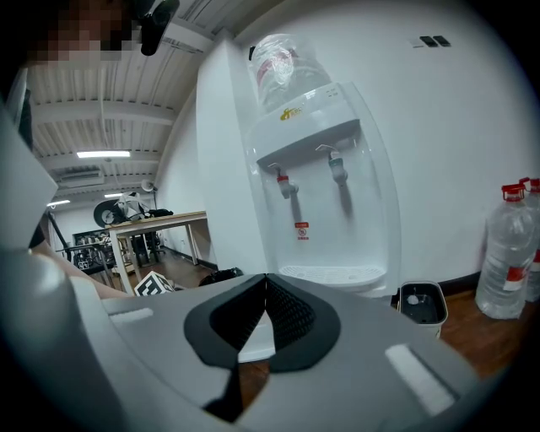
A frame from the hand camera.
[request] I need to know if point x=152, y=201 is closer than 6000 mm to the camera. Yes or no?
[reply] yes
[request] In terms of distance to the camera, which is greater: point x=305, y=151 or point x=165, y=143?
[reply] point x=165, y=143
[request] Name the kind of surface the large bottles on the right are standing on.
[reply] A brown wood-look floor
[request] Which lies at the greater depth: point x=206, y=259 or point x=332, y=191?
[reply] point x=206, y=259
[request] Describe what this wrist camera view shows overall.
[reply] A gripper with black textured jaws is in front of a white water dispenser that has a large clear bottle on top and two taps. To the right, a small bin and large plastic bottles with red caps sit on the floor by a white wall. On the left, the room stretches back to a wooden-topped table and other equipment under a ribbed ceiling with strip lights.
[request] Out of the dispenser at x=321, y=186 and point x=278, y=106, which one is the farther away?
[reply] point x=278, y=106
